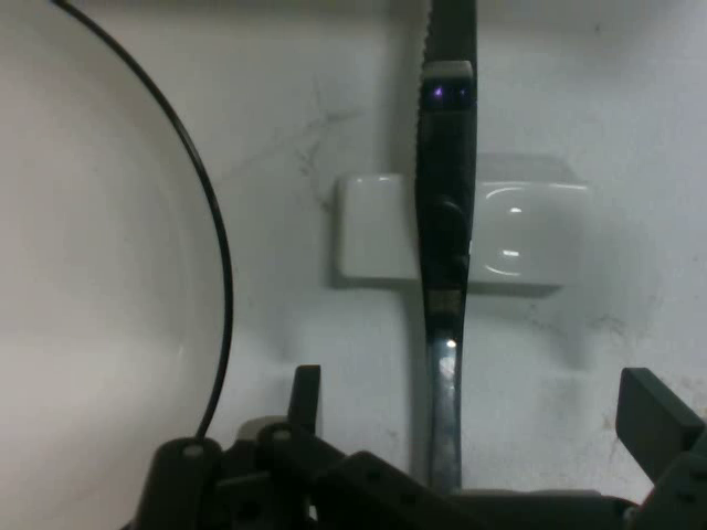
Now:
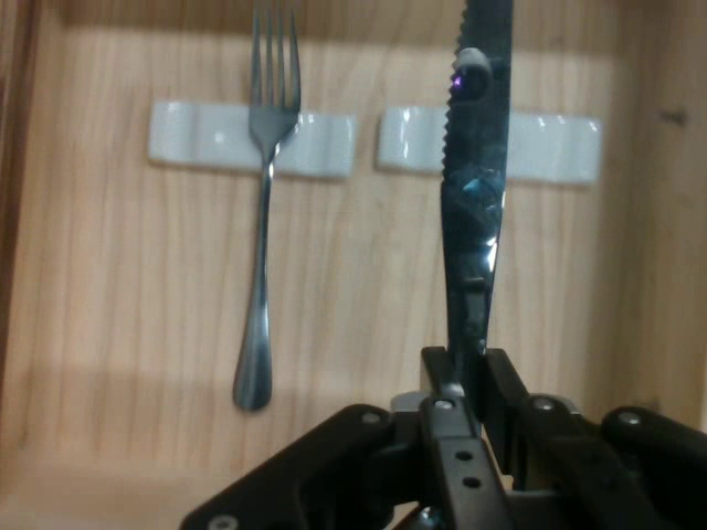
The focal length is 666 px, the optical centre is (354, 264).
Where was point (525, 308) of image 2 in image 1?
out of view
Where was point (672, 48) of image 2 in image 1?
out of view
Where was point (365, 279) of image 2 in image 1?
out of view
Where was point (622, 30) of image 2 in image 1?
out of view
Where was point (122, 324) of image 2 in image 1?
out of view
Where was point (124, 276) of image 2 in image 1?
out of view
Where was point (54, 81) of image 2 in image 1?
out of view
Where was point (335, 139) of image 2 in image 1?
out of view
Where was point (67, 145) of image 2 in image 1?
out of view
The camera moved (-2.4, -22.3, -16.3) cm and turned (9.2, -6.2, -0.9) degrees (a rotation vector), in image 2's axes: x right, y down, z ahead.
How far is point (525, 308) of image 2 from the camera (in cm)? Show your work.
Match in image 1: out of view, so can't triangulate
Estimated depth ~ 35.8 cm
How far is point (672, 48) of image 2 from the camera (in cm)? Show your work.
Match in image 1: out of view, so can't triangulate
Estimated depth ~ 32.3 cm
